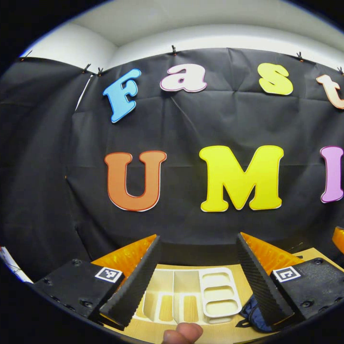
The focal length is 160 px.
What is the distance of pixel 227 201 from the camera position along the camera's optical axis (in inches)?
20.98

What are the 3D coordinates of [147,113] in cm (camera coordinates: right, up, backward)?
(-11.2, 28.0, -60.5)

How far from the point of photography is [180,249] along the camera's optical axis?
57.3 centimetres

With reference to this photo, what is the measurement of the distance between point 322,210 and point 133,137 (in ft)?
2.964

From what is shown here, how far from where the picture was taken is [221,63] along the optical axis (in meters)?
0.540

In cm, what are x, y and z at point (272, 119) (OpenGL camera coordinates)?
(40.3, 25.4, -49.4)

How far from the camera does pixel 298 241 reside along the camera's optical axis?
44.1 cm

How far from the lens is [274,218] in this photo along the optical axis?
19.64 inches

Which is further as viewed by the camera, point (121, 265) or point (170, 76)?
point (170, 76)

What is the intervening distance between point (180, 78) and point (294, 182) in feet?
2.396

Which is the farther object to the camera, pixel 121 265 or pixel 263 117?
pixel 263 117

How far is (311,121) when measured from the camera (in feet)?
1.396

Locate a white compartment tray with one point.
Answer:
(190, 294)

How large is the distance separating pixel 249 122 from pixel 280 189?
0.331 m

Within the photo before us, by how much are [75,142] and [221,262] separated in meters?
0.925

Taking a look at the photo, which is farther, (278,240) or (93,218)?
(93,218)

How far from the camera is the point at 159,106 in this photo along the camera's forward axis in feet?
1.958

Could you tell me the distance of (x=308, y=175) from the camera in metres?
0.439
